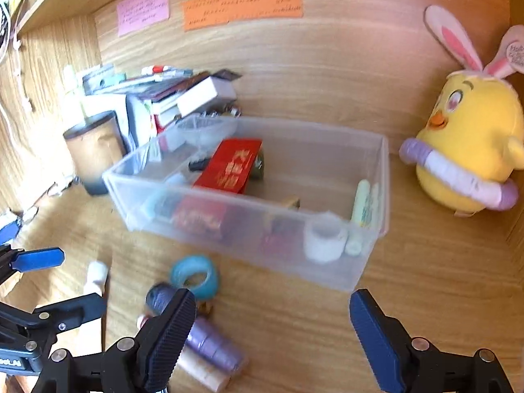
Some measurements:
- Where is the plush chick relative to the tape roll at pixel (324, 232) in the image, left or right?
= right
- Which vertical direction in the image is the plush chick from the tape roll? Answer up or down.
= up
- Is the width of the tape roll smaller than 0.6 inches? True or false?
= false
